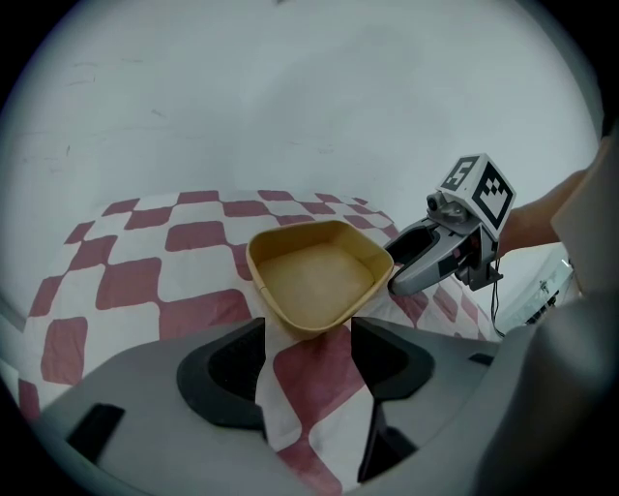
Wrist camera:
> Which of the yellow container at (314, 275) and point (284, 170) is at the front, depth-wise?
The yellow container at (314, 275).
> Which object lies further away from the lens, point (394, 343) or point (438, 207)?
Point (438, 207).
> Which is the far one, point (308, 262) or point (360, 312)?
Point (308, 262).
